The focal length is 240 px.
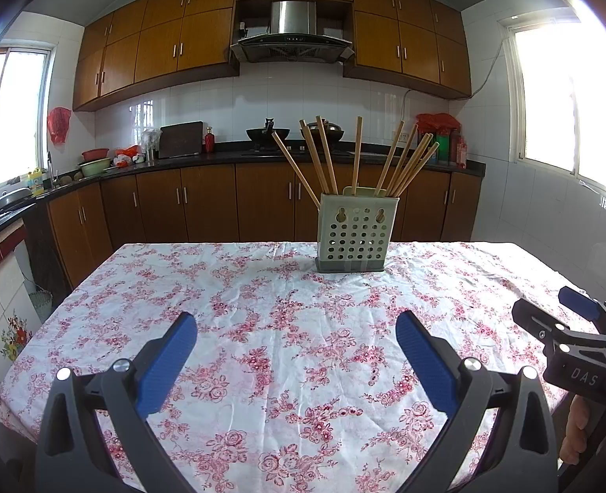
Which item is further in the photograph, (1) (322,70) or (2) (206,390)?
(1) (322,70)

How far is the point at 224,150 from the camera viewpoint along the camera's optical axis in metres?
1.876

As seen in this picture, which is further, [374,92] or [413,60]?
[374,92]

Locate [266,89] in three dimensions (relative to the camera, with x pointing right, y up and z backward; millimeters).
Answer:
(-303, 1324, -1719)

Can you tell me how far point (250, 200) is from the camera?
5.021 feet

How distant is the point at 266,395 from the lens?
0.677 ft

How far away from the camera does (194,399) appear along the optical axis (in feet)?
0.619

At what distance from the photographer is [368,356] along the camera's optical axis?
0.257 meters

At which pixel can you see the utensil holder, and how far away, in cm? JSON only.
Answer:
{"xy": [356, 235], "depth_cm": 40.8}

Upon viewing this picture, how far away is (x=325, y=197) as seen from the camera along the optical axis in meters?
0.371

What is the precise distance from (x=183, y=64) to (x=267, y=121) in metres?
0.853

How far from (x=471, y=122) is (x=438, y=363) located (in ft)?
7.863

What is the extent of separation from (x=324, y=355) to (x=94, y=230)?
193.7 cm

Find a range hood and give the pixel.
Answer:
[291,38]

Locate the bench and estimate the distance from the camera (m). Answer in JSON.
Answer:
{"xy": [259, 305], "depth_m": 0.342}

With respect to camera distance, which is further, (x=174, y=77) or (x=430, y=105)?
(x=430, y=105)

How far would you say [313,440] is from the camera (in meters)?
0.162

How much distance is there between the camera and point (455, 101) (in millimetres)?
1698

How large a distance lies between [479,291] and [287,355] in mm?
377

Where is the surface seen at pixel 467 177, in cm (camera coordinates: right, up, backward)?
(132.8, 55.2, -155.6)
